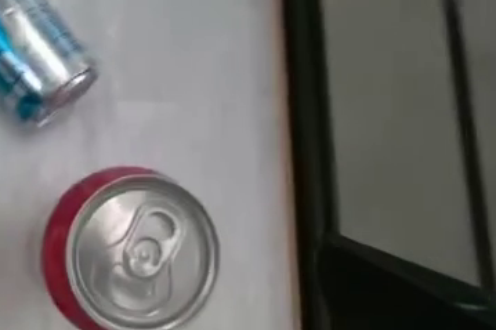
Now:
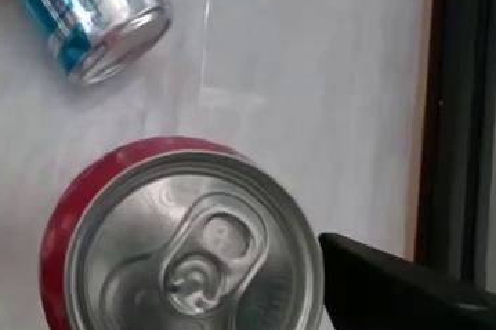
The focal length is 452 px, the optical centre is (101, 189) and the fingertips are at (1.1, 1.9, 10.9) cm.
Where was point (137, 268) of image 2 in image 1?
[108, 254]
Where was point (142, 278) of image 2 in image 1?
[112, 259]
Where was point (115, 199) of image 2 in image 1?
[89, 213]
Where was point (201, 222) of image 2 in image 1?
[144, 220]
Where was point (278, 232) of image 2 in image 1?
[190, 218]
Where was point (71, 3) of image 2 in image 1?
[23, 71]
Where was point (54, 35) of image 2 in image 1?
[11, 94]
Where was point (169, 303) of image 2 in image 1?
[131, 271]
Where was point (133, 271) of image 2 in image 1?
[106, 256]
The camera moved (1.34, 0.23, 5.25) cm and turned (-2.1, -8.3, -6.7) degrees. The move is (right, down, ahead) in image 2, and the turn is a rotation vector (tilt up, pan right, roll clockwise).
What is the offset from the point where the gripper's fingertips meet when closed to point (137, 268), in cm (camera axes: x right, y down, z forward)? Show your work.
Same point in image 1: (108, 254)
Lens distortion: small
Corrected for the turn = (108, 254) rotated by (2.1, 8.3, 6.7) degrees = (167, 242)
Shift in x = 167 - 137 = 30 px
Pixels from centre = 167 - 101 = 66 px
Depth = (focal length * move right - pixels from centre * move ahead) / shift = (452 * 1.34 - 66 * 5.25) / 30 = (605.68 - 346.5) / 30 = 259.18 / 30 = 8.6 cm
Right of the camera = (x - centre x) * depth / focal length = (137 - 101) * 8.6 / 452 = 0.7 cm
Down from the camera = (y - centre y) * depth / focal length = (268 - 189) * 8.6 / 452 = 1.5 cm
Offset = (right, down, depth) - fingertips = (0.7, 1.5, 8.6) - (1.1, 1.9, 10.9) = (-0.4, -0.4, -2.3) cm
Between the fingers? maybe
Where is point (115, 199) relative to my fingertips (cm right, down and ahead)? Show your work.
Same point in image 1: (89, 213)
Lens distortion: small
Corrected for the turn = (89, 213) rotated by (2.1, 8.3, 6.7) degrees = (153, 199)
Shift in x = 153 - 115 = 38 px
Pixels from centre = 153 - 101 = 52 px
Depth = (focal length * move right - pixels from centre * move ahead) / shift = (452 * 1.34 - 52 * 5.25) / 38 = (605.68 - 273) / 38 = 332.68 / 38 = 8.8 cm
Right of the camera = (x - centre x) * depth / focal length = (115 - 101) * 8.8 / 452 = 0.3 cm
Down from the camera = (y - centre y) * depth / focal length = (199 - 189) * 8.8 / 452 = 0.2 cm
Offset = (right, down, depth) - fingertips = (0.3, 0.2, 8.8) - (1.1, 1.9, 10.9) = (-0.8, -1.7, -2.1) cm
Between the fingers? no
